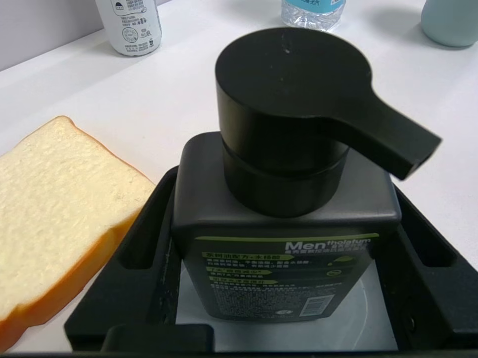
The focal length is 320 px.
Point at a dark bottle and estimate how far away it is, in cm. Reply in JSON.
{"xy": [286, 217], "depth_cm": 8.7}
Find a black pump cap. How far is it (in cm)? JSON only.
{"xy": [301, 108], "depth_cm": 6.3}
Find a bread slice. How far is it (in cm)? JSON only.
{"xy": [29, 223], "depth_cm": 17.9}
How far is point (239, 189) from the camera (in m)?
0.086
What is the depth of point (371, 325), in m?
0.163
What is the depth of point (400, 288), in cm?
8.9
